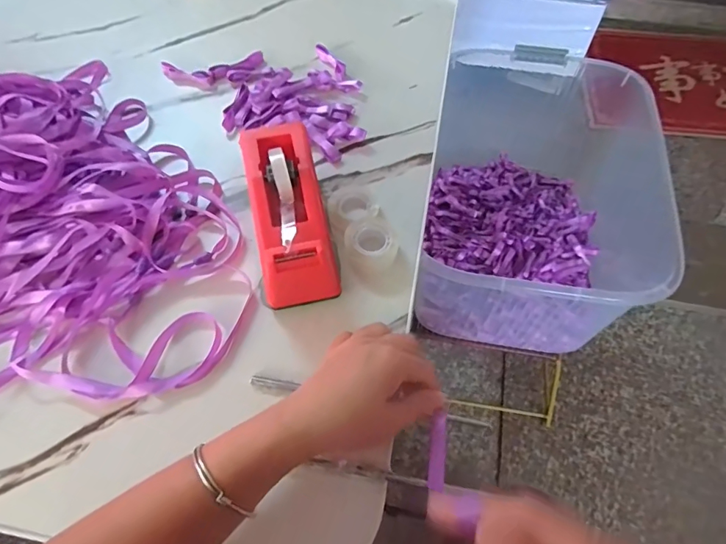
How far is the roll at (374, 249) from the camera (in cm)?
41.0
